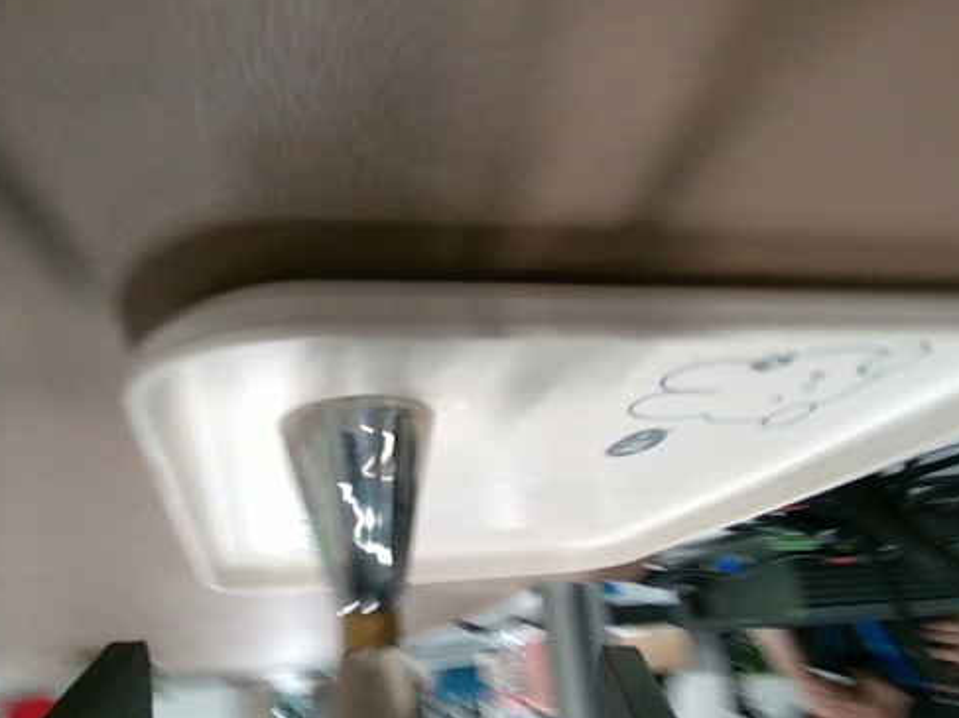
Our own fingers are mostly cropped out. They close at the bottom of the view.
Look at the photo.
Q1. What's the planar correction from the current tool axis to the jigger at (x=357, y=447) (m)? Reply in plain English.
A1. To aim the arm at the jigger at (x=357, y=447), jog it 0.005 m left and 0.050 m up.

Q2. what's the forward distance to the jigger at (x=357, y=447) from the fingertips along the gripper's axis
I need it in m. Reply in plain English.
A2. Depth-wise, along the approach, the jigger at (x=357, y=447) lies in front of the fingers by 0.017 m.

